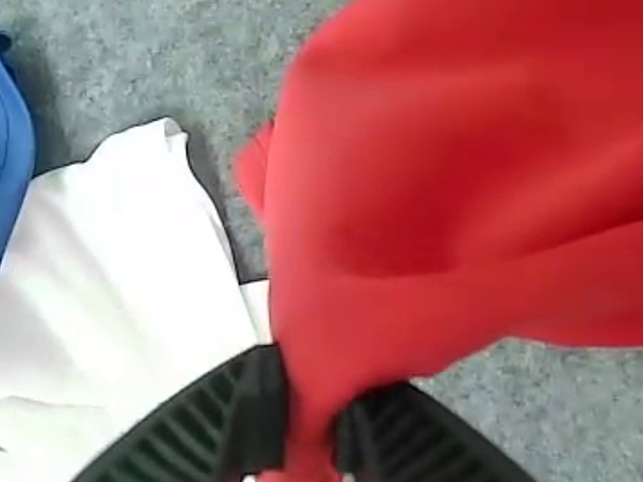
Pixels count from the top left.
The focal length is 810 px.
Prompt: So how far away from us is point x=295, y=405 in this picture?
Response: 0.130 meters

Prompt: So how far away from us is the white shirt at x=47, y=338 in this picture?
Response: 0.265 meters

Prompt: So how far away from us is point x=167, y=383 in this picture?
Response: 0.272 meters

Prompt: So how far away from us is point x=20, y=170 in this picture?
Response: 0.278 meters

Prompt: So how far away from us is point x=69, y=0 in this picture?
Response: 0.297 meters

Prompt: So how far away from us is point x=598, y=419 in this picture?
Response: 0.258 meters

